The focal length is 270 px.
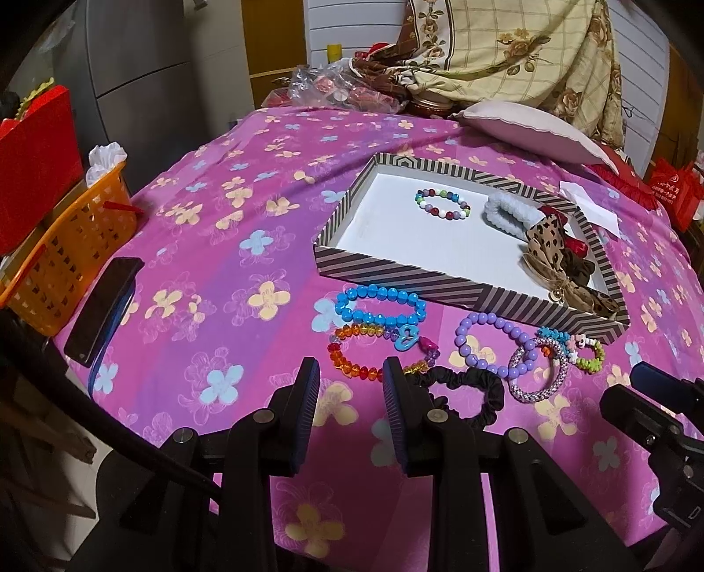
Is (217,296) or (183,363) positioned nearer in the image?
(183,363)

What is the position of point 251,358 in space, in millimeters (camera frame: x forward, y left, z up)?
(205, 82, -51)

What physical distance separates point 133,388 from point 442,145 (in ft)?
2.11

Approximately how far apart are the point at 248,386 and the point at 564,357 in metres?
0.26

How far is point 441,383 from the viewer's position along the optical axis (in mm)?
188

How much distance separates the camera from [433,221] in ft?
1.00

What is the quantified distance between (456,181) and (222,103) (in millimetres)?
1566

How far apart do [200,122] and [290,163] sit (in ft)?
3.68

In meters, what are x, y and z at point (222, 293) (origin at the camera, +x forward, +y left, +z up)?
(0.247, 0.129, 0.002)

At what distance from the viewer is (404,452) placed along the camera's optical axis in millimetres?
69

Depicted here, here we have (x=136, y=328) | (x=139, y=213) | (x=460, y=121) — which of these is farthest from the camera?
(x=460, y=121)

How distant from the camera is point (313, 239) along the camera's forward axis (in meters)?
0.29

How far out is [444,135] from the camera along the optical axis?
49.2cm

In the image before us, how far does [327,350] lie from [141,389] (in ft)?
0.59

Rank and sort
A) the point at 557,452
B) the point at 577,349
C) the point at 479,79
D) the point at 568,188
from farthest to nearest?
the point at 479,79
the point at 568,188
the point at 577,349
the point at 557,452

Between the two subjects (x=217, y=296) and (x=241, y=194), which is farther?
(x=241, y=194)

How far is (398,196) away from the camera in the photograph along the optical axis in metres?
0.34

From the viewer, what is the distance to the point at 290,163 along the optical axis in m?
0.43

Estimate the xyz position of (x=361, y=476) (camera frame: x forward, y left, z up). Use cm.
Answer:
(14.9, -0.6, -11.8)

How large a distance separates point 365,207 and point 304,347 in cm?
19.9

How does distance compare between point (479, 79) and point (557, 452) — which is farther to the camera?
point (479, 79)

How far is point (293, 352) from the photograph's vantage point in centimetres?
20.9

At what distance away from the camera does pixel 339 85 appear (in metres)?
0.73
